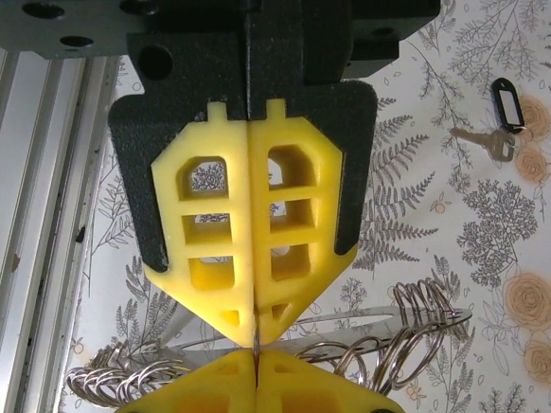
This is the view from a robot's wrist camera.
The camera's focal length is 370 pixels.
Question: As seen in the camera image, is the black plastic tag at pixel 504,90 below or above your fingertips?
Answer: Above

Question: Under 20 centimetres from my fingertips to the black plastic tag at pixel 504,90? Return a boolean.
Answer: False

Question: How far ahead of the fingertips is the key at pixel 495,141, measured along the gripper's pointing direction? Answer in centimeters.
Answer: 21.7 centimetres

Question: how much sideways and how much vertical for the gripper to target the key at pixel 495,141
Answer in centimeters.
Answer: Right: 19.2 centimetres / up: 1.1 centimetres

